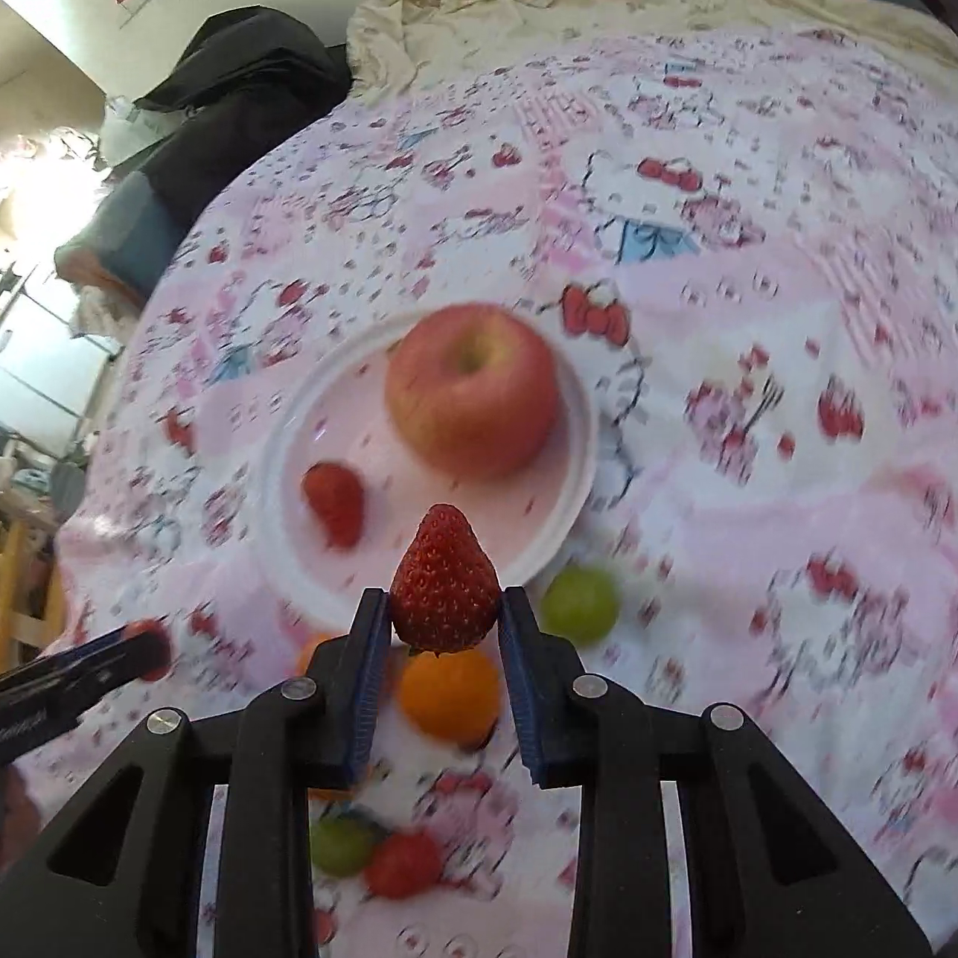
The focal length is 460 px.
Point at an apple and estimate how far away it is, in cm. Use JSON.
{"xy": [472, 374], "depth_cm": 18.8}
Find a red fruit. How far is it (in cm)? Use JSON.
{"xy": [332, 489], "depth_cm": 23.7}
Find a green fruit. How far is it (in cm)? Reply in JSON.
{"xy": [580, 607], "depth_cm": 16.7}
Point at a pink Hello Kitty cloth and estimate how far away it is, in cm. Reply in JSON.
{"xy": [787, 263], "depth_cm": 18.0}
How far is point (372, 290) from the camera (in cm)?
32.2
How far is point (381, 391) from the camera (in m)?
0.290
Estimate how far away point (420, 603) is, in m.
0.111
